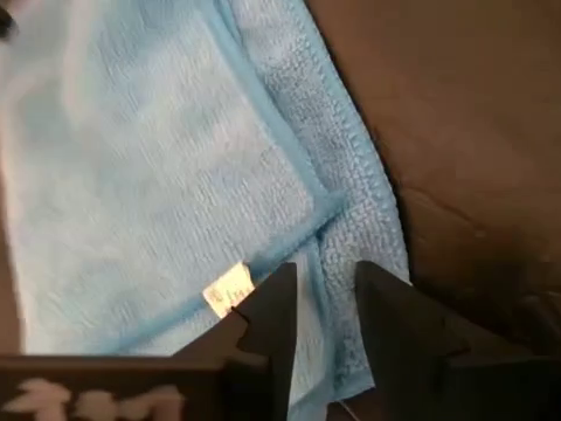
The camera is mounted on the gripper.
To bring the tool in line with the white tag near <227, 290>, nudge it left.
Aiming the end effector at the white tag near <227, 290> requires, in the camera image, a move down.
